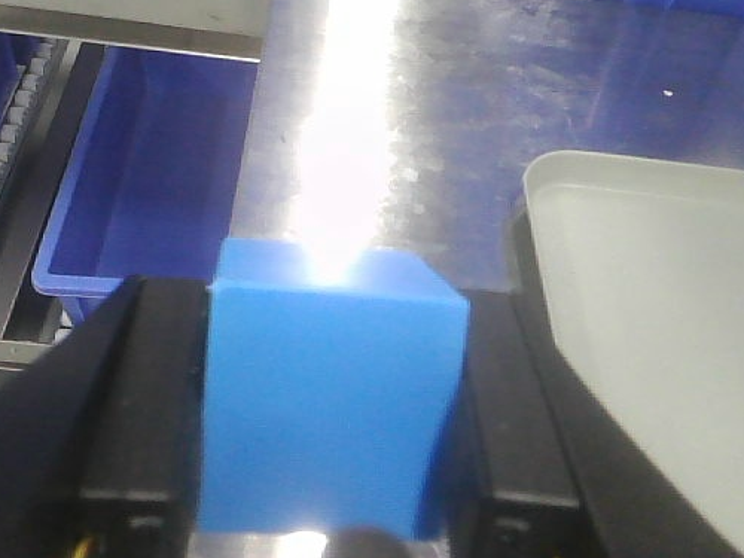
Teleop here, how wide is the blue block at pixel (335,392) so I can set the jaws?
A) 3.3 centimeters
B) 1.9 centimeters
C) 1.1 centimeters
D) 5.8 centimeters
A)
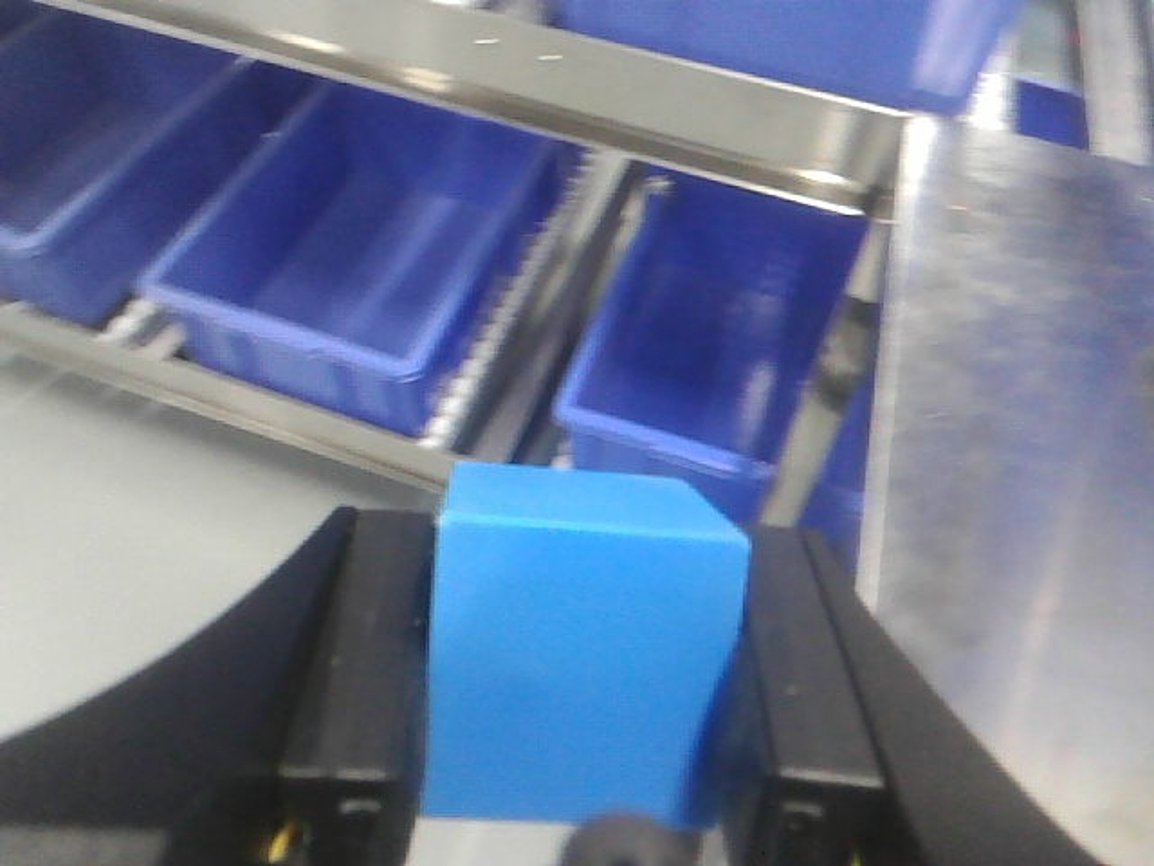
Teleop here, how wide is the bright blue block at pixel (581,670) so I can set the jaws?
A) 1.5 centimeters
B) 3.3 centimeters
B)
